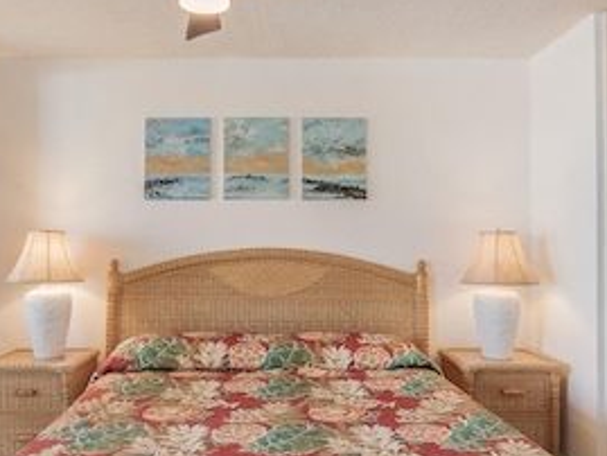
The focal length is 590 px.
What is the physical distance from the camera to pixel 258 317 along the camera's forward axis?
347cm

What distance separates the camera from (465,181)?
12.1 feet

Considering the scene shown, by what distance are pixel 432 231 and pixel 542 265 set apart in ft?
2.15

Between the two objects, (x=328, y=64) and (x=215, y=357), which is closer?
(x=215, y=357)

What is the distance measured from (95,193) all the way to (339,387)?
1922 millimetres

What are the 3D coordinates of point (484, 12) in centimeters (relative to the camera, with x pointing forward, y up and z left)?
(300, 106, -88)

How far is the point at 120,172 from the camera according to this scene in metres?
3.56

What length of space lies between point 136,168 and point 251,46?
3.28ft

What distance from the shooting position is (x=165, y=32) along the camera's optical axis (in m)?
3.18

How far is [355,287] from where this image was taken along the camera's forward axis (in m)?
3.55

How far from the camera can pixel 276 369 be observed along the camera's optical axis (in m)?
3.00

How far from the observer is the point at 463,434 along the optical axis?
1.99 m

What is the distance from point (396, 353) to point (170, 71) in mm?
2123

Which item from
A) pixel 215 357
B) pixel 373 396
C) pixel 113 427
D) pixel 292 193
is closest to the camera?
pixel 113 427

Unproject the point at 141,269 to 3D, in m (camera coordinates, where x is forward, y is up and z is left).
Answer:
(3.49, -0.25, 0.99)

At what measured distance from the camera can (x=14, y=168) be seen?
3.53m

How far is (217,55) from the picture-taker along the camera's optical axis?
3573 millimetres

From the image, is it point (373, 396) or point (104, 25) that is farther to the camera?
point (104, 25)

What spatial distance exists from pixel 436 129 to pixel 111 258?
7.01 feet

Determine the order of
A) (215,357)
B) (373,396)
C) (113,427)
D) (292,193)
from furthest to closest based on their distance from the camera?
(292,193) → (215,357) → (373,396) → (113,427)

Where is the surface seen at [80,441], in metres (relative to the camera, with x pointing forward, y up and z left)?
(1.90, -0.71, 0.75)

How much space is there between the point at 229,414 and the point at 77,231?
183cm
